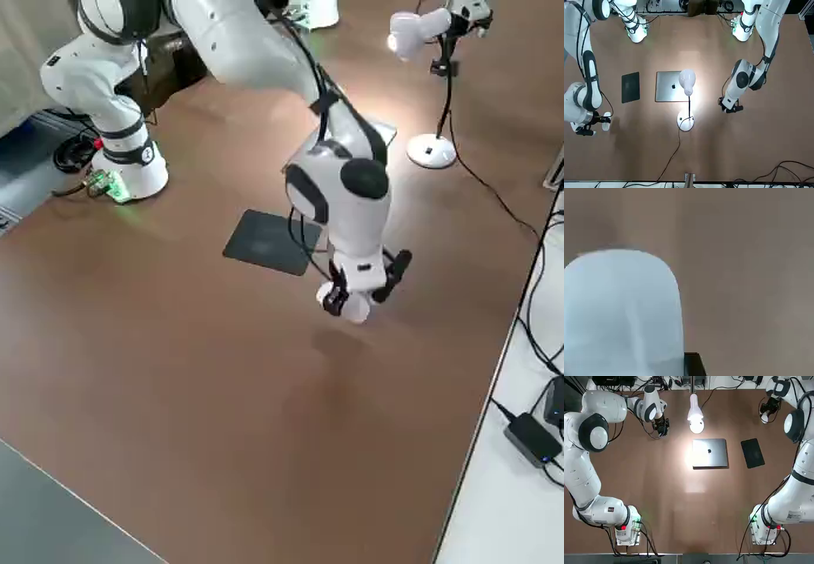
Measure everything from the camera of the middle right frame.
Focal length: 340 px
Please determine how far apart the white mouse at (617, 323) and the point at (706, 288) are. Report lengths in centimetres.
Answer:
It's about 10 cm.
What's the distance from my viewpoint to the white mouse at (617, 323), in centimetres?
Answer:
Its depth is about 15 cm.
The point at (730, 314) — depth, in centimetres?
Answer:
I'd say 24 cm.
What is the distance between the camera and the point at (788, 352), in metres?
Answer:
Approximately 0.25 m.
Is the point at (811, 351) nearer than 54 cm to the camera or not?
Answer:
yes
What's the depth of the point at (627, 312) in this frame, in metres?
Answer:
Roughly 0.15 m from the viewpoint.
